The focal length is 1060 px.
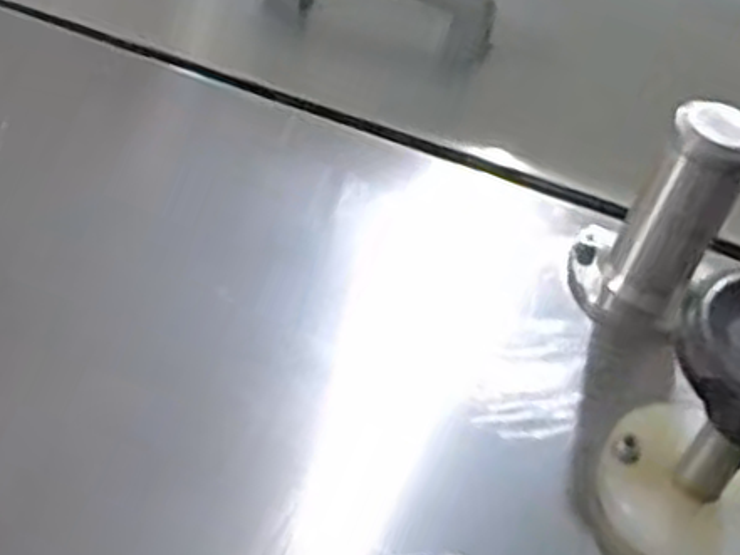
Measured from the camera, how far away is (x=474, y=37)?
2.171 feet

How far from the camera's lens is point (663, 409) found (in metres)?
0.493

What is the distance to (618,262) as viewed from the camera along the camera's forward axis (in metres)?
0.546

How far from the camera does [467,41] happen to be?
2.168 feet

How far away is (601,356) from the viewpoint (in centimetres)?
52.2

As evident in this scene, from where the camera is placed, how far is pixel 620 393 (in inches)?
19.71
